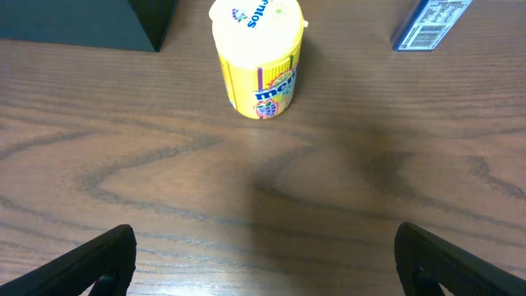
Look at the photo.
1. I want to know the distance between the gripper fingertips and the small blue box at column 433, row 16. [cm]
23.1
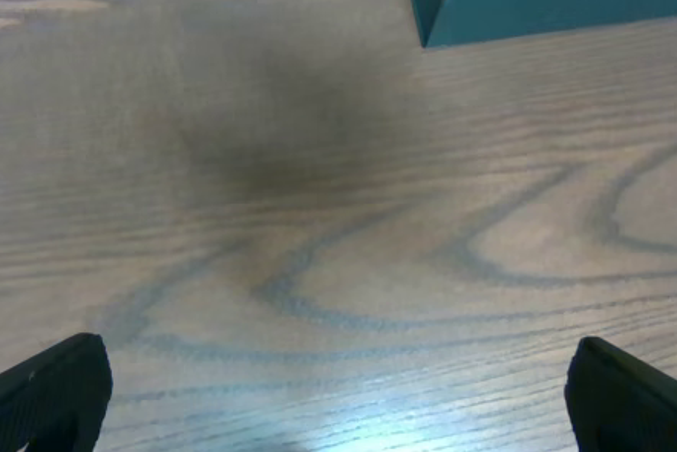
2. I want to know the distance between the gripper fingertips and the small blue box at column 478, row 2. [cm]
25.5
